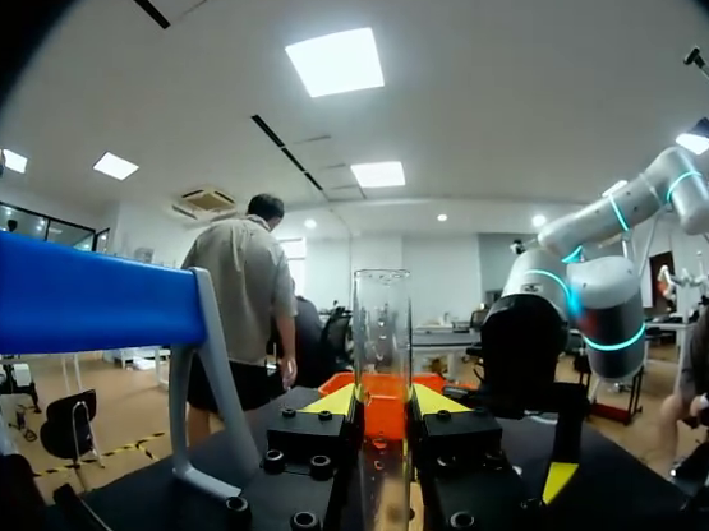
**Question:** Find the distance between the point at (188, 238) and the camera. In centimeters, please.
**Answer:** 470.4 cm, roughly.

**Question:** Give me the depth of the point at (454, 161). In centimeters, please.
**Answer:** 286.8 cm, roughly.

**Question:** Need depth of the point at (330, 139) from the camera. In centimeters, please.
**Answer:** Around 256.4 cm.

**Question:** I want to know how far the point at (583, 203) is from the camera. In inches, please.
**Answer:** Looks like 127.6 in.

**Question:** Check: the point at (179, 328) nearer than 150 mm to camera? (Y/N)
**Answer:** N

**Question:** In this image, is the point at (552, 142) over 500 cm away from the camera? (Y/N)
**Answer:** N

